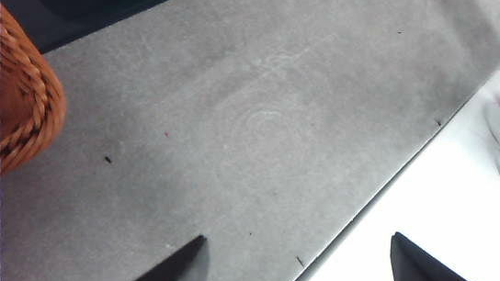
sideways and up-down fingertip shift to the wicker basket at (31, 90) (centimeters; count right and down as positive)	[-14, -2]
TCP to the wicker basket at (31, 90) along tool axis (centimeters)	11
